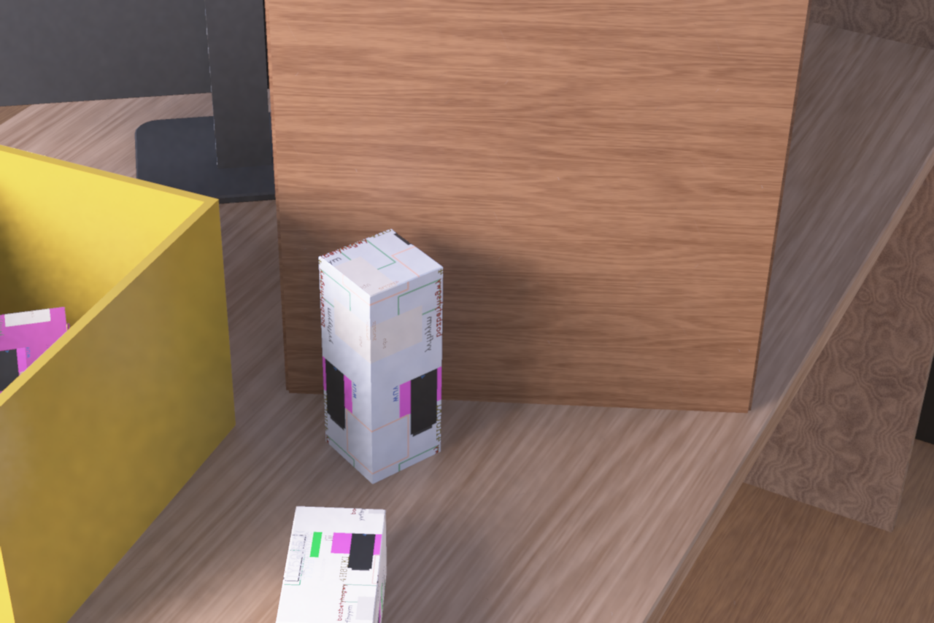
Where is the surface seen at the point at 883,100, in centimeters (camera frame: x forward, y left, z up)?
(189.7, -46.8, 23.8)

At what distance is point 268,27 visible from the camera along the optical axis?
124.8 centimetres

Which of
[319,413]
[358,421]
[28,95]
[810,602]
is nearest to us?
[358,421]

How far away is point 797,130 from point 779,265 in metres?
0.272

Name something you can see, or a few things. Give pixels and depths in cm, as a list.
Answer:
- box (381, 353): 128.0 cm

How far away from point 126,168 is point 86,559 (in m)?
0.619

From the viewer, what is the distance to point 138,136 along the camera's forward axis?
1.777m

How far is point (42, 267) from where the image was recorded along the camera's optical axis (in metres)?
1.384

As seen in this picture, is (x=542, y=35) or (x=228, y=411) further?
(x=228, y=411)

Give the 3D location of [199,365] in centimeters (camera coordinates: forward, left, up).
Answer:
(131.6, 20.9, -4.2)

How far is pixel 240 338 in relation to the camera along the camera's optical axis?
1505 mm

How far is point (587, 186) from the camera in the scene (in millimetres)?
1310

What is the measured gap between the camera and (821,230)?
1671mm

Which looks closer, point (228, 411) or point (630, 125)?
point (630, 125)

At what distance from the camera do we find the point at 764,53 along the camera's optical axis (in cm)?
123.8

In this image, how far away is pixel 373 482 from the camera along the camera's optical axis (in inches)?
53.02

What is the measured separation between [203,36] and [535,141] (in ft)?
1.679

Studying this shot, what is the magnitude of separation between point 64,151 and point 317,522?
71.3 centimetres
